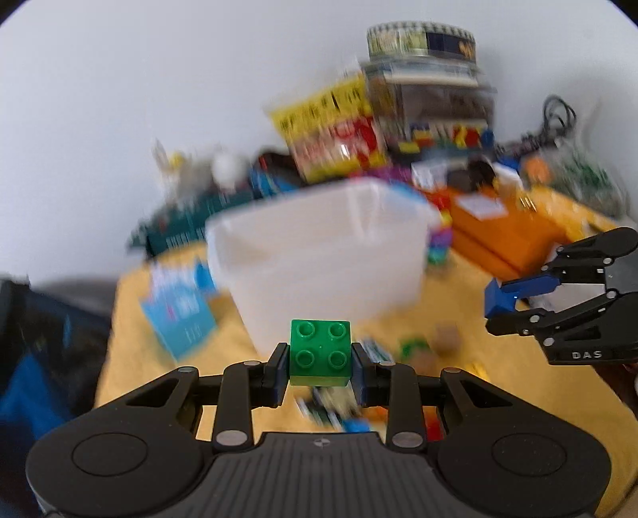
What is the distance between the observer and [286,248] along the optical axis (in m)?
0.46

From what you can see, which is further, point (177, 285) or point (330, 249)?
point (177, 285)

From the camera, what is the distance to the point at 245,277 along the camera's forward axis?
27.9 centimetres

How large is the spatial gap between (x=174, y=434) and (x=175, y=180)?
0.64 metres

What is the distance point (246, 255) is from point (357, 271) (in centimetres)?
18.9

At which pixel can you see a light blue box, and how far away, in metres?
(180,315), 0.368 metres

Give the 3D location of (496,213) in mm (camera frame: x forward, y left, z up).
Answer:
(422, -296, 117)

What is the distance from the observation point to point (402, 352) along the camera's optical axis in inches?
13.25

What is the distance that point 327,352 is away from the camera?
0.14 metres

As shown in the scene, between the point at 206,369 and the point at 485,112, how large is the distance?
2.636ft

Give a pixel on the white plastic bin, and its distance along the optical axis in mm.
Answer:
[319, 255], 293 mm

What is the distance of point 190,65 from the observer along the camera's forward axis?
542mm

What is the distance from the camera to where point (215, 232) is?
15.05 inches

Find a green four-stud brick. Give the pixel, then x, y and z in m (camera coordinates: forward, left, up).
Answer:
(320, 353), at (0.141, -0.001, -0.033)

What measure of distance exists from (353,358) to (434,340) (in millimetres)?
263

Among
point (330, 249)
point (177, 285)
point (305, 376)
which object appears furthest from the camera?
point (177, 285)

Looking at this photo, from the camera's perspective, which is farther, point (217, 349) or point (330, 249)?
point (217, 349)

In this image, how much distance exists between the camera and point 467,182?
1.579 feet

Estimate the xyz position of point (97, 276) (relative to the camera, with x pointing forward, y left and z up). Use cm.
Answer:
(76.0, 70.3, 2.5)

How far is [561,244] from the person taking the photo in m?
0.37
